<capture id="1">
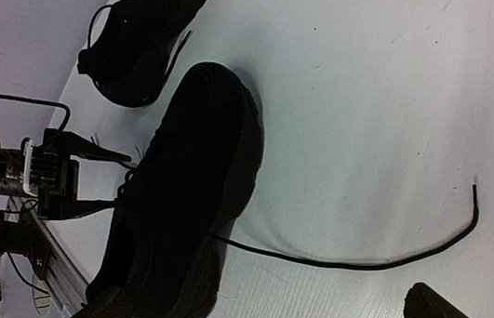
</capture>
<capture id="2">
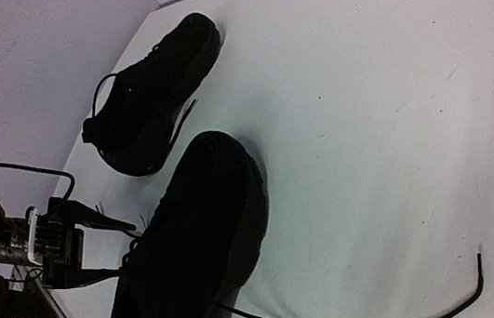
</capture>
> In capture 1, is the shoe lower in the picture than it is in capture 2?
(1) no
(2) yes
(1) no
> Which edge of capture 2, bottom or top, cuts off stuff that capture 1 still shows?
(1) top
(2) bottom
(2) bottom
